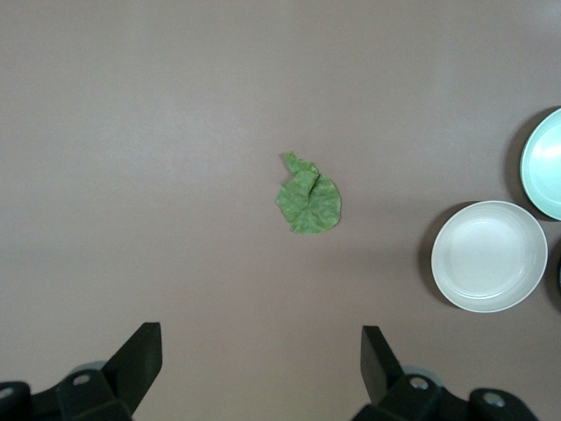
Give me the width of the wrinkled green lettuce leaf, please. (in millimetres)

105 mm

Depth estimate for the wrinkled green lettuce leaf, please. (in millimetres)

593 mm

